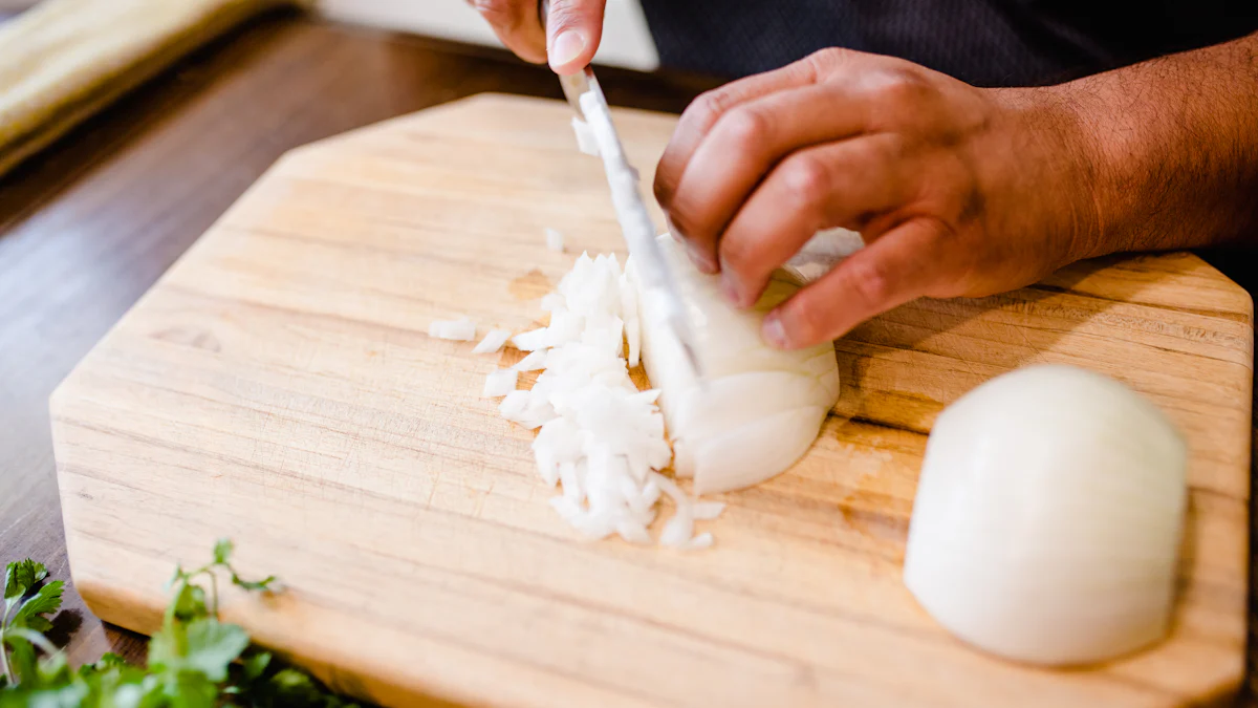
(1) Find the true width of the chopped onion at (x=1050, y=517). Tell me briefly.
Solution: To grasp the chopped onion at (x=1050, y=517), the gripper must open about 7.3 cm.
